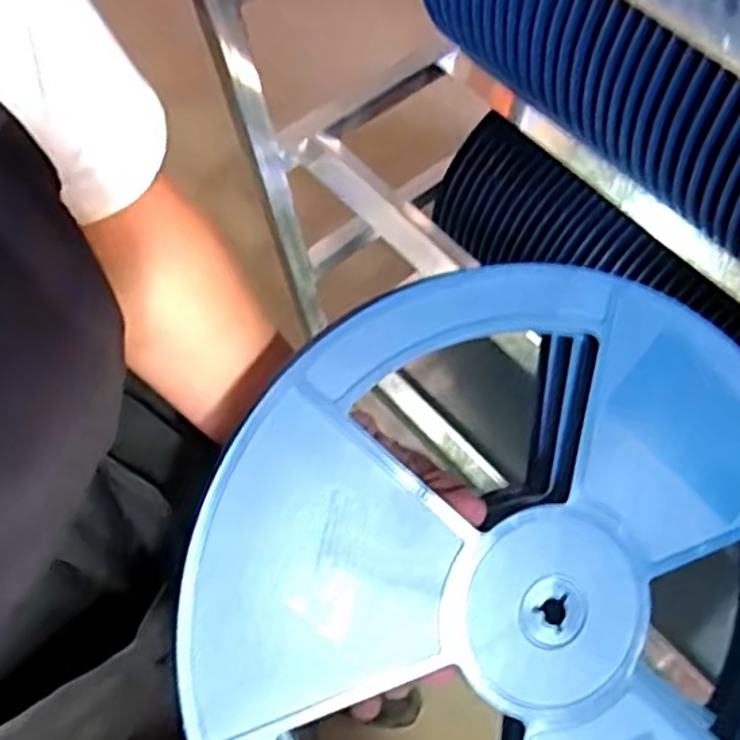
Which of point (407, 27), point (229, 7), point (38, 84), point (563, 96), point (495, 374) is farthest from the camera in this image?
point (407, 27)

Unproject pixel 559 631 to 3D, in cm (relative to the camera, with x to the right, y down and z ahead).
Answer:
(9.1, 12.5, 35.9)

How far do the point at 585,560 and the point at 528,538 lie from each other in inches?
1.24

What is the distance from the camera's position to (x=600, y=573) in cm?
36.3

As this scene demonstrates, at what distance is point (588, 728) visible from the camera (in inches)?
13.90

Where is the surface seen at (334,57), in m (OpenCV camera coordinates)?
(-0.059, -0.626, 1.640)

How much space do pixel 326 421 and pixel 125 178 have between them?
13.2cm

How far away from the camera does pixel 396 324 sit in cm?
36.0

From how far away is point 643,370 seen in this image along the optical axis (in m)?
0.39

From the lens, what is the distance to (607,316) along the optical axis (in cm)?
37.9

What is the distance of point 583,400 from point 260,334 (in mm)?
169

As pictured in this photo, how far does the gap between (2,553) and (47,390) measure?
5.8cm

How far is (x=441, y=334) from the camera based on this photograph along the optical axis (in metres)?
0.37

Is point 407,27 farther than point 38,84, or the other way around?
point 407,27

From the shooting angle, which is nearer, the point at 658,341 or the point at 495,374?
the point at 658,341

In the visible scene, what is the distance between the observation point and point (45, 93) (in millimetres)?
301

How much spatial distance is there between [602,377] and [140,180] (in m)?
0.23

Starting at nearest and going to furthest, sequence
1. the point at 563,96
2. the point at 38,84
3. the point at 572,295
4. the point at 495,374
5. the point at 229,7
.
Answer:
the point at 38,84
the point at 572,295
the point at 229,7
the point at 563,96
the point at 495,374

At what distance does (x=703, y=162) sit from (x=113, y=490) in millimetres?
568

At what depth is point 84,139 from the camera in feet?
1.06

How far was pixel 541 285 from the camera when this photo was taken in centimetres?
37.5

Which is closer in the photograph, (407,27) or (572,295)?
(572,295)

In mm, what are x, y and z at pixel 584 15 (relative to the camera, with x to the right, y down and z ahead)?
(198, -320, 705)
